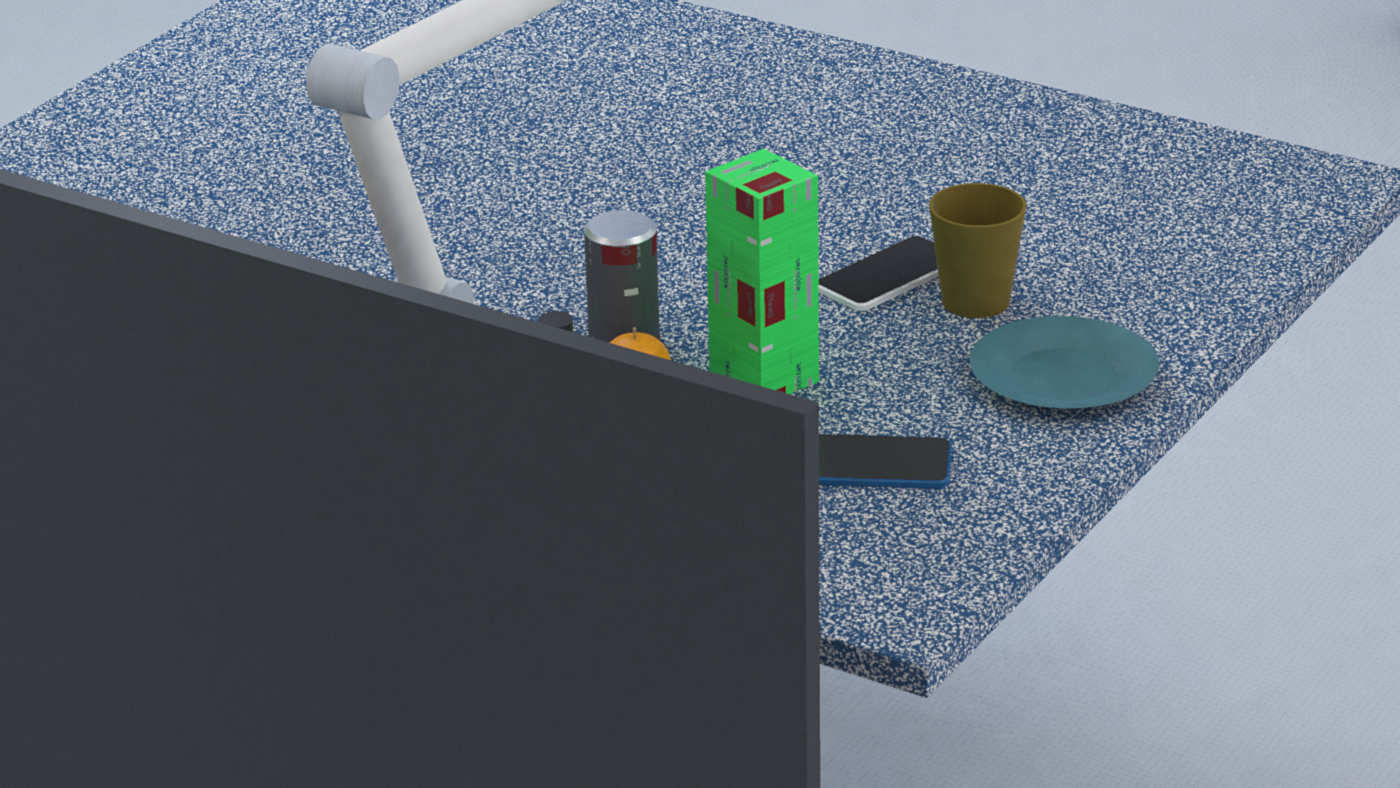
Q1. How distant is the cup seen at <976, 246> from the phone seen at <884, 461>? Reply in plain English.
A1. That's roughly 0.9 ft.

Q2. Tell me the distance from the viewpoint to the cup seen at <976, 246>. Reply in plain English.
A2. I'd say 11.5 ft.

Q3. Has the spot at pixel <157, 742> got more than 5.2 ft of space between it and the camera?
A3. yes

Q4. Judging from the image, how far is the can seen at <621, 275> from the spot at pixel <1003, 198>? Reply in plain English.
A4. Somewhere around 1.2 ft.

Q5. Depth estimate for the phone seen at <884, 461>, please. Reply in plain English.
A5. I'd say 10.9 ft.

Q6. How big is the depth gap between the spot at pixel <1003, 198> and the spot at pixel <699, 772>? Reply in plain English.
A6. I'd say 2.0 ft.

